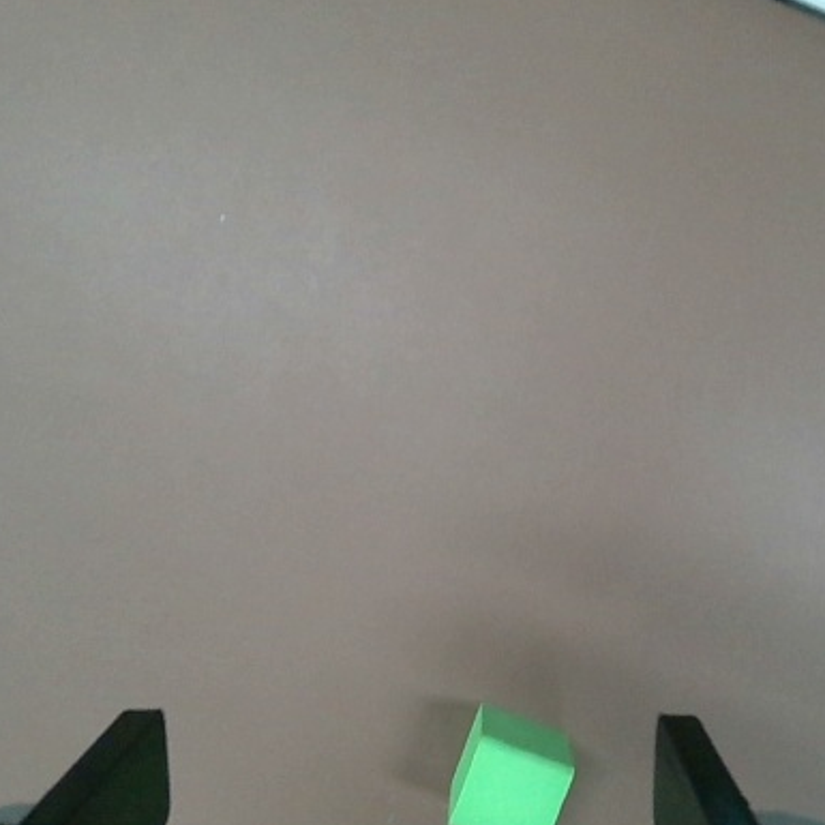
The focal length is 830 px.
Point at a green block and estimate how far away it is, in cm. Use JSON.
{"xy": [511, 783], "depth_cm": 50.2}
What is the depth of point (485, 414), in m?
0.551
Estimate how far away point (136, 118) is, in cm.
53.8
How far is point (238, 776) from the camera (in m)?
0.563
